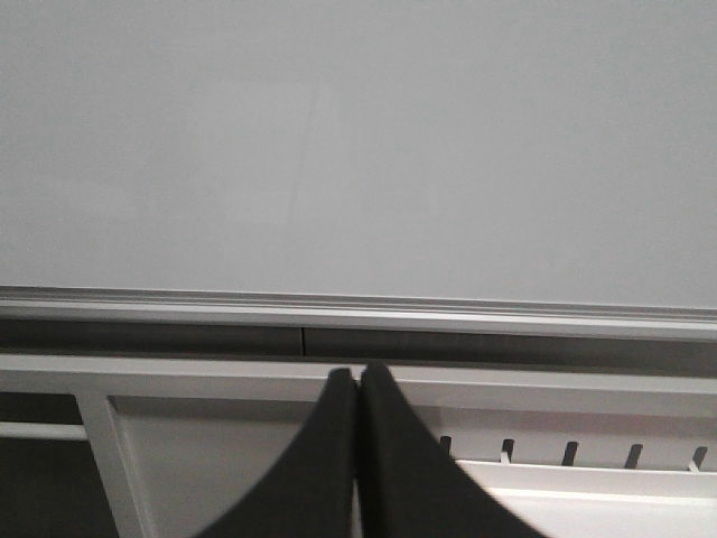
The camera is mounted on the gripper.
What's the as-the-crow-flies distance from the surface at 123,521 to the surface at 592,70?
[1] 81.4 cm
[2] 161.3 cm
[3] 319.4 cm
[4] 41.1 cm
[4]
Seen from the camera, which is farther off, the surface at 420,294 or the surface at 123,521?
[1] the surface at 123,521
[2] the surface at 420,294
[1]
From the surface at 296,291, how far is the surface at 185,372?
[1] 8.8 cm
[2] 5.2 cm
[1]
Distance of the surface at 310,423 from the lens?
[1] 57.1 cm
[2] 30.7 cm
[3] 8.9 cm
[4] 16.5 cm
[3]
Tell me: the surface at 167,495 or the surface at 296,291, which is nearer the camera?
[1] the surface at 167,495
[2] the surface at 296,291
[2]
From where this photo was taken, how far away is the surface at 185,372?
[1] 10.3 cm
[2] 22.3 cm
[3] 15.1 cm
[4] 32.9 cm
[4]
